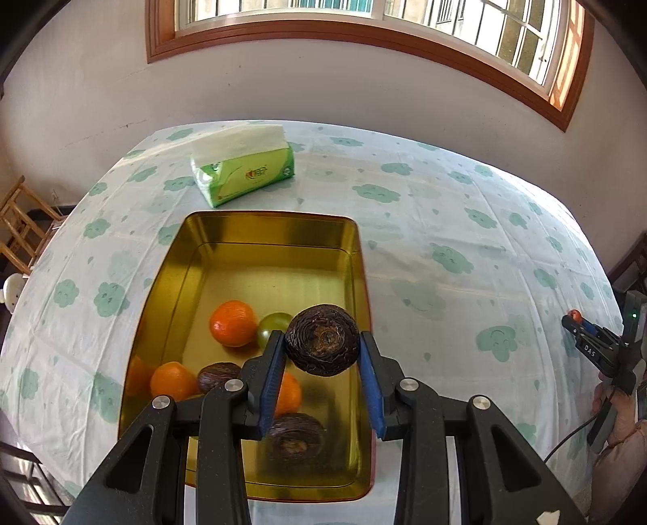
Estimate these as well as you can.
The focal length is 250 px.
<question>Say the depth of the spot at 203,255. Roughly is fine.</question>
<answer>26 centimetres.</answer>
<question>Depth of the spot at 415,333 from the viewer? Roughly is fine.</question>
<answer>23 centimetres.</answer>
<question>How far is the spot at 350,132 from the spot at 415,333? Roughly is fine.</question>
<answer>46 centimetres.</answer>
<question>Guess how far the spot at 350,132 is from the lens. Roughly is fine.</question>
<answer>49 centimetres.</answer>
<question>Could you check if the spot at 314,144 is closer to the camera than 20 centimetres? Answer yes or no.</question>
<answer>No.</answer>
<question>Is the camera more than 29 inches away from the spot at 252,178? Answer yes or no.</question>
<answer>No.</answer>
